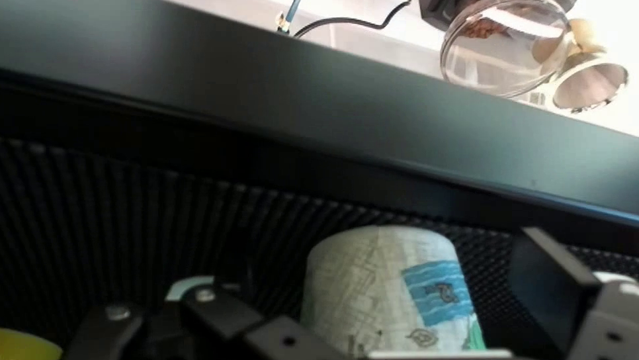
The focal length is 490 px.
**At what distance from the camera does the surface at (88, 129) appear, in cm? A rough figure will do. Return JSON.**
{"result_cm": 13}

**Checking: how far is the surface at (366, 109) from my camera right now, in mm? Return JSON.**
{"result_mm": 156}

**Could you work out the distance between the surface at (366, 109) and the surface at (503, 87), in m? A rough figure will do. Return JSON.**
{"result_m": 0.49}

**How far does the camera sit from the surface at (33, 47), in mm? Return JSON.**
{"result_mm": 122}

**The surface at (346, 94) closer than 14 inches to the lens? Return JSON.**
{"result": true}

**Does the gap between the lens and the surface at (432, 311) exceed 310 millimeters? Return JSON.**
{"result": false}

